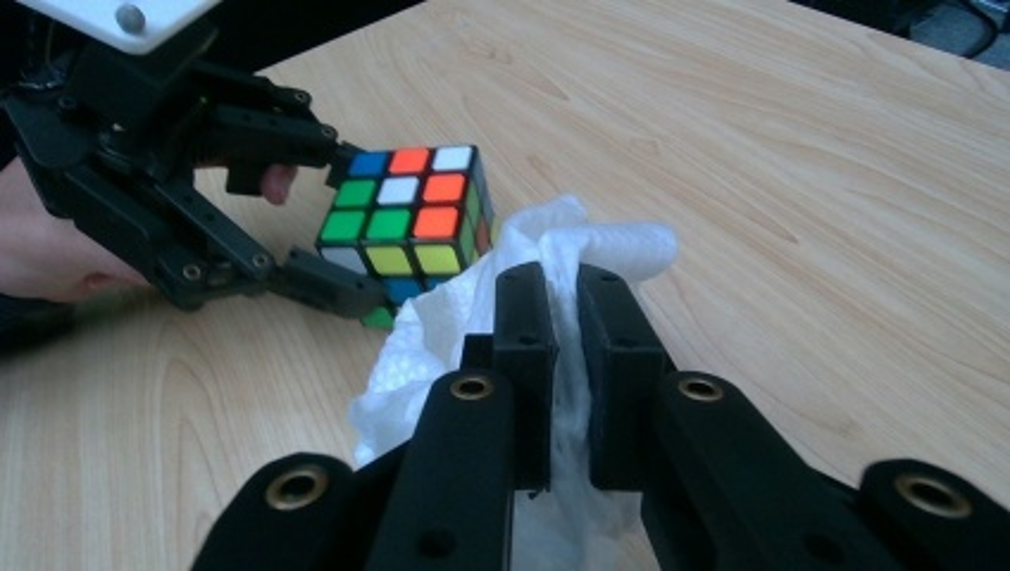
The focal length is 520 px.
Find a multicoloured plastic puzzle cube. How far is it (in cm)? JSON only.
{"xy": [408, 222], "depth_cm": 19.1}
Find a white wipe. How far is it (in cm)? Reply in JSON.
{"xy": [572, 522], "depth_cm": 9.0}
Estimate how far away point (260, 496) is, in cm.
5.5
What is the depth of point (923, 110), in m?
0.289
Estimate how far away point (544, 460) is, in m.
0.079
